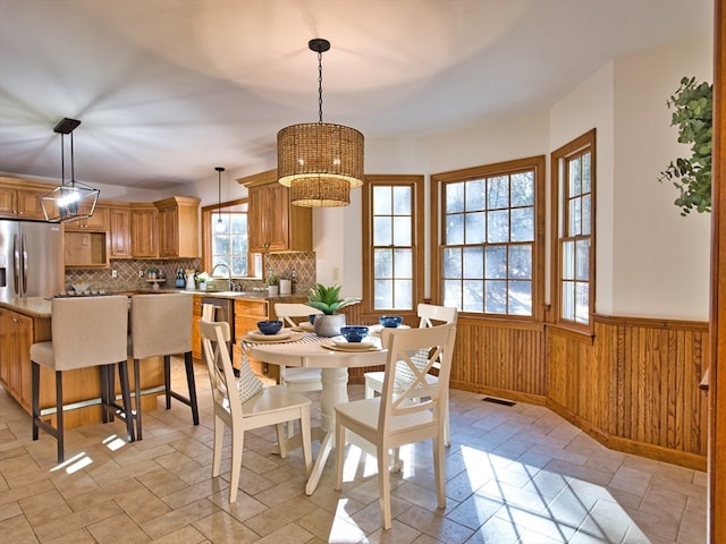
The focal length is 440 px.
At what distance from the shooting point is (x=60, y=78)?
3148mm

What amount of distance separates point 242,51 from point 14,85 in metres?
1.90

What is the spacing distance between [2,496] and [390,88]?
355cm

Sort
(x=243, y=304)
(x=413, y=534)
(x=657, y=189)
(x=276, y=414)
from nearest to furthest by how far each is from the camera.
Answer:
(x=413, y=534) → (x=276, y=414) → (x=657, y=189) → (x=243, y=304)

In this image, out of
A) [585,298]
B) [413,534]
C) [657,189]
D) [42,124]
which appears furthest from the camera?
[42,124]

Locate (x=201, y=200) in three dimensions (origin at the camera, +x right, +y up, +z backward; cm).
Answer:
(-248, 111, -679)

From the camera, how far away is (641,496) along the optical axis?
93.9 inches

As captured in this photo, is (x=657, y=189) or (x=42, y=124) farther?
(x=42, y=124)

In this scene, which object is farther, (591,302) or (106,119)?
(106,119)

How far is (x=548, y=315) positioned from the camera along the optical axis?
389 centimetres

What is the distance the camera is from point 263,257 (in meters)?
5.79

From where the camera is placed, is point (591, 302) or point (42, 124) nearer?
point (591, 302)

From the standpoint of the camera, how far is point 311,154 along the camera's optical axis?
2.67 meters

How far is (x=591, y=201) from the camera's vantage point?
3260 millimetres

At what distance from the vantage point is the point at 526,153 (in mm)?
4008

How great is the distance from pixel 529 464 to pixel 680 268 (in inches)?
61.3

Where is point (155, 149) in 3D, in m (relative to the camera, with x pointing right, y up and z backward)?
(-2.36, 1.40, -5.03)

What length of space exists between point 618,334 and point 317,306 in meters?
2.05

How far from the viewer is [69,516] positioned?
2215mm

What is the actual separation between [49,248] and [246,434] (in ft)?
14.8

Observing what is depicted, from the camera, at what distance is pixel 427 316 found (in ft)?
11.2

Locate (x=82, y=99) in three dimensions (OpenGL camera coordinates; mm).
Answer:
(-2234, 1377, -3518)

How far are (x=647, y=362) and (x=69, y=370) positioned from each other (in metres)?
3.98
